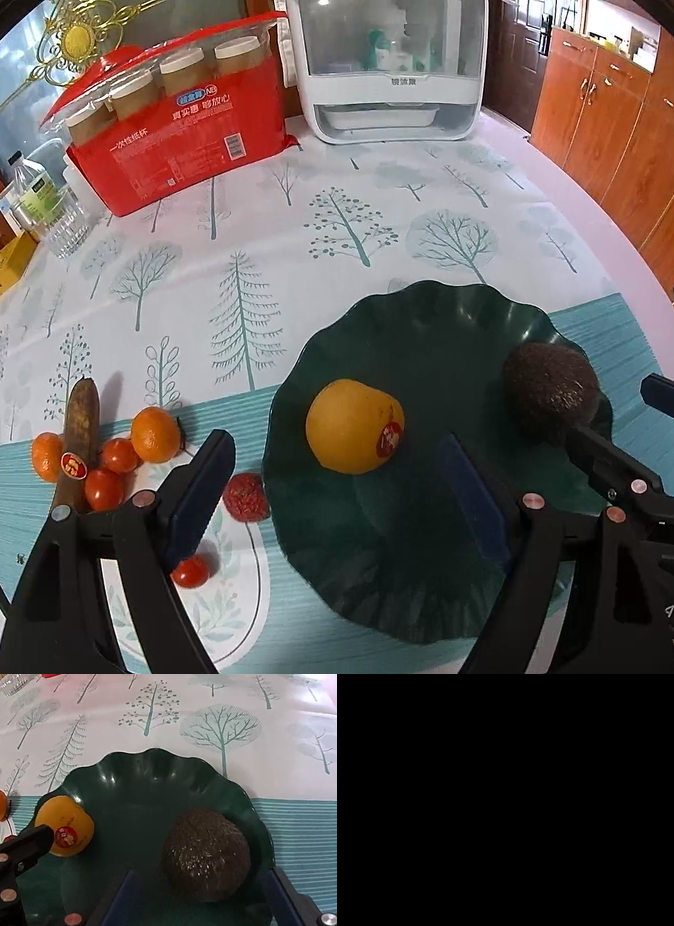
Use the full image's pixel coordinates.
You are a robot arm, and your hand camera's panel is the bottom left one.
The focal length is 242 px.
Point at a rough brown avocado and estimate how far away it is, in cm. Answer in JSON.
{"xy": [205, 854], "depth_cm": 15.1}
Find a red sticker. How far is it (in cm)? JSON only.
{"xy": [65, 830], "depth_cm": 17.4}
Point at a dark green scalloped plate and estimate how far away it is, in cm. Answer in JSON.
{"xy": [140, 780], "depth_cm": 23.3}
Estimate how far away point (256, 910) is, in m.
0.161
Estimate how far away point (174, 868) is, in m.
0.162
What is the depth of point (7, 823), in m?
0.234
